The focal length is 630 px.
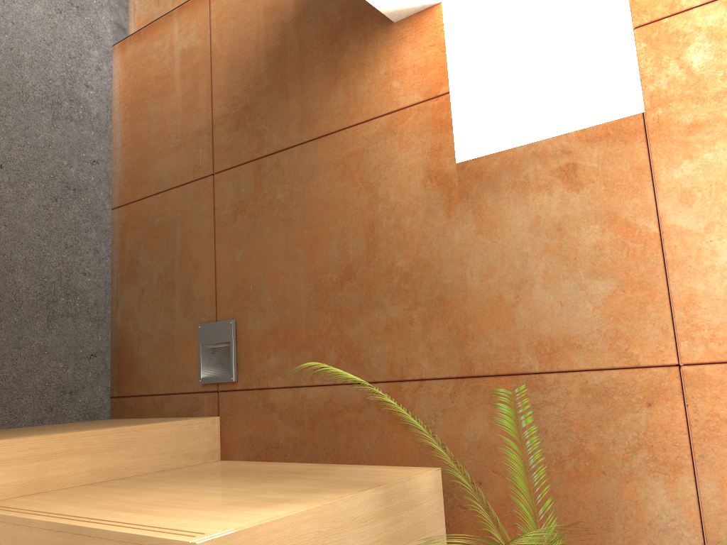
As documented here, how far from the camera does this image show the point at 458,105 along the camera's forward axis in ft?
7.27

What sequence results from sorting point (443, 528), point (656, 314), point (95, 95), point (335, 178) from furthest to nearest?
point (95, 95) → point (335, 178) → point (443, 528) → point (656, 314)

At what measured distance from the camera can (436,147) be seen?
218 cm

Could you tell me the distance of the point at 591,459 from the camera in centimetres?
178

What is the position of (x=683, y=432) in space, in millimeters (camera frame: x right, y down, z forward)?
(839, 420, 1652)

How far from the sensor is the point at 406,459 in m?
2.13

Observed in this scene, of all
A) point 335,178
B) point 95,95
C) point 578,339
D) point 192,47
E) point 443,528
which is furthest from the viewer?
point 95,95

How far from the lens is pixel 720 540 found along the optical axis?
1.58 m

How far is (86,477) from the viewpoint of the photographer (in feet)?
7.10

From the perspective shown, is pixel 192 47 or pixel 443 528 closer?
pixel 443 528

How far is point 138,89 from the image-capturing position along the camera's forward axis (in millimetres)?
3274

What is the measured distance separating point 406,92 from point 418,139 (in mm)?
192

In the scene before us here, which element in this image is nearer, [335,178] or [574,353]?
[574,353]

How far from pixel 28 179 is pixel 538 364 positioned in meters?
2.47

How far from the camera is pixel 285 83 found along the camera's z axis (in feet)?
8.68

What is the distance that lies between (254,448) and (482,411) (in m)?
1.02

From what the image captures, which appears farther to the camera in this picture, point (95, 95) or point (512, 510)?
point (95, 95)

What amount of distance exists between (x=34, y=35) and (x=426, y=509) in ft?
9.42

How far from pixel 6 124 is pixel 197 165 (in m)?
0.90

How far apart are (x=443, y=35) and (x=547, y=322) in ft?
3.50

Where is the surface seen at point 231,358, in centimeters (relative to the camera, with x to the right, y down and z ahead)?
(-55, 36, 264)

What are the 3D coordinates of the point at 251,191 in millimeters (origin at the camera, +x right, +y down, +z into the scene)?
(-480, -346, 2702)

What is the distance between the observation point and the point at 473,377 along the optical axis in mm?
2014
